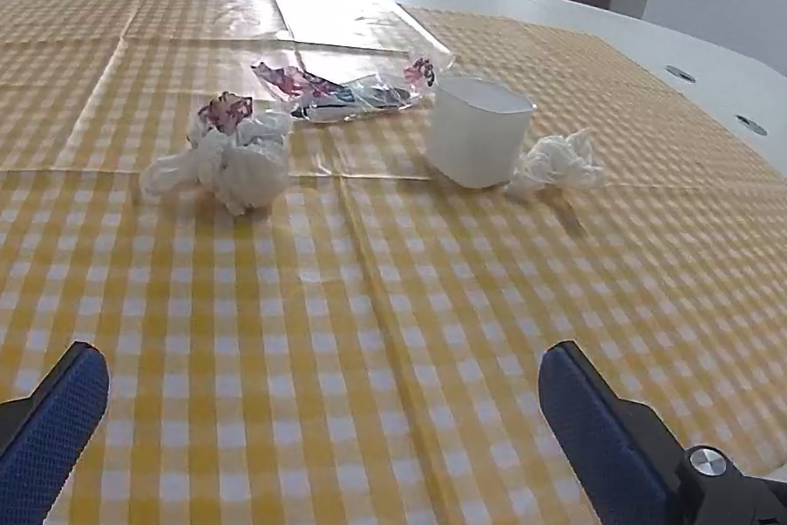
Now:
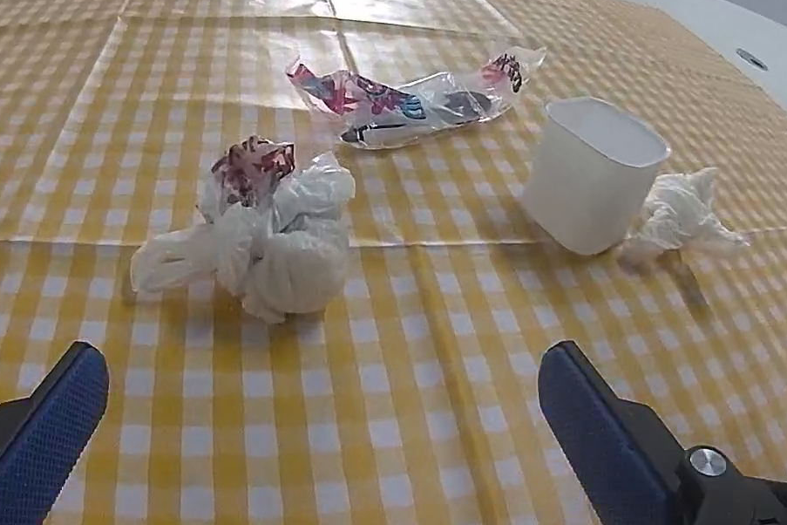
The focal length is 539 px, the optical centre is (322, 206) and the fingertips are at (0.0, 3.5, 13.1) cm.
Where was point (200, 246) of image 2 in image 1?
[187, 160]
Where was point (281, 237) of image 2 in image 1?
[241, 148]
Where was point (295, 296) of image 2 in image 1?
[251, 183]
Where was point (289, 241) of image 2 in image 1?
[247, 149]
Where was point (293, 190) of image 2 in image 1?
[250, 121]
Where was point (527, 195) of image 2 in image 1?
[428, 149]
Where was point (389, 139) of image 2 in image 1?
[326, 116]
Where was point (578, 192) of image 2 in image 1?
[460, 137]
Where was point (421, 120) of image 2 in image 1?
[351, 103]
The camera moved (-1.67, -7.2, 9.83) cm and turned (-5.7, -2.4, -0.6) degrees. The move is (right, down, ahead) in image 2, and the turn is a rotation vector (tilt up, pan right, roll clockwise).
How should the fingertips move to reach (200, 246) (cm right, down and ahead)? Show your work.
Match in image 1: (187, 160)
Lens distortion: small
Without the rotation = (187, 160) rotated by (5.7, 2.4, 0.6) degrees = (210, 105)
Parallax in y = 105 - 246 = -141 px
Pixels from centre = 105 - 206 = -101 px
Depth = (focal length × move down - pixels from centre × move ahead) / parallax = (539 × (-7.2) - (-101) × 9.83) / (-141) = (-3880.8 - (-992.83)) / (-141) = -2887.97 / (-141) = 20.5 cm
Right of the camera = (x - centre x) × depth / focal length = (200 - 322) × 20.5 / 539 = -4.6 cm
Down from the camera = (y - centre y) × depth / focal length = (246 - 206) × 20.5 / 539 = 1.5 cm
Offset = (right, down, depth) - fingertips = (-4.6, 1.5, 20.5) - (0.0, 3.5, 13.1) = (-4.6, -2.0, 7.4) cm
Would the fingertips close on that exact spot? no
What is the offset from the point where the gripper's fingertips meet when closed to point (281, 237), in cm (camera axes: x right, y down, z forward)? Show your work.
Match in image 1: (241, 148)
Lens distortion: small
Without the rotation = (241, 148) rotated by (5.7, 2.4, 0.6) degrees = (264, 93)
Parallax in y = 93 - 237 = -144 px
Pixels from centre = 93 - 206 = -113 px
Depth = (focal length × move down - pixels from centre × move ahead) / parallax = (539 × (-7.2) - (-113) × 9.83) / (-144) = (-3880.8 - (-1110.79)) / (-144) = -2770.01 / (-144) = 19.2 cm
Right of the camera = (x - centre x) × depth / focal length = (281 - 322) × 19.2 / 539 = -1.5 cm
Down from the camera = (y - centre y) × depth / focal length = (237 - 206) × 19.2 / 539 = 1.1 cm
Offset = (right, down, depth) - fingertips = (-1.5, 1.1, 19.2) - (0.0, 3.5, 13.1) = (-1.5, -2.4, 6.1) cm
Would the fingertips close on that exact spot? no
